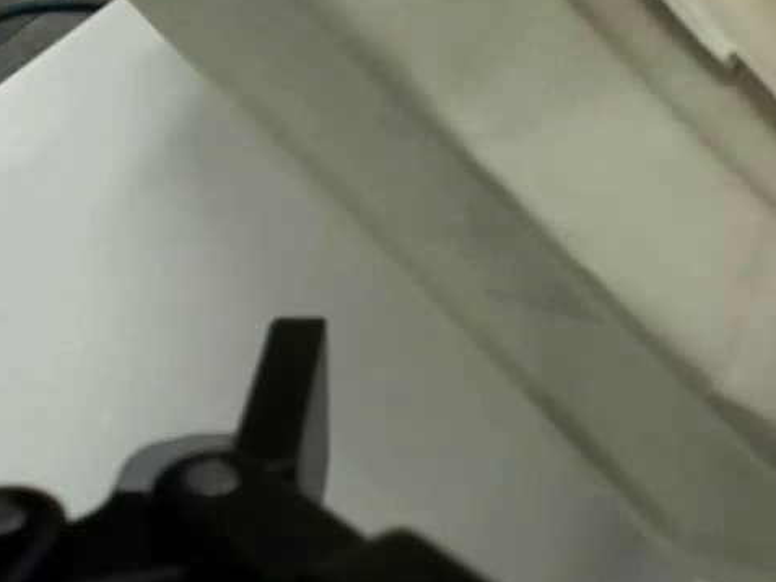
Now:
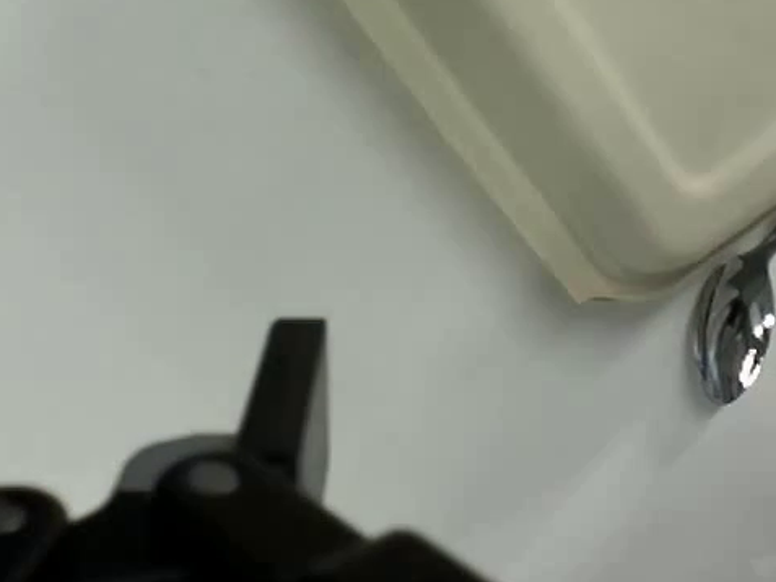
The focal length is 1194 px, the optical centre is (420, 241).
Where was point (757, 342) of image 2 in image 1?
out of view
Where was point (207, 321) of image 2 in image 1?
hidden
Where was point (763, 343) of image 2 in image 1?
out of view
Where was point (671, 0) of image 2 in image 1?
hidden
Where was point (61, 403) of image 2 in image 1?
out of view
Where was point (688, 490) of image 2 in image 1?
out of view
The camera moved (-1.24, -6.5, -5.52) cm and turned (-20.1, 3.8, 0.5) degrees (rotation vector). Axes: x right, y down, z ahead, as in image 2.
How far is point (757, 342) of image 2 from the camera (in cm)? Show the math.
In image 1: out of view, so can't triangulate
Depth ≈ 41.8 cm
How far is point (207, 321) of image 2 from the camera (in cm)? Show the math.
In image 1: hidden, so can't triangulate
Depth ≈ 35.5 cm
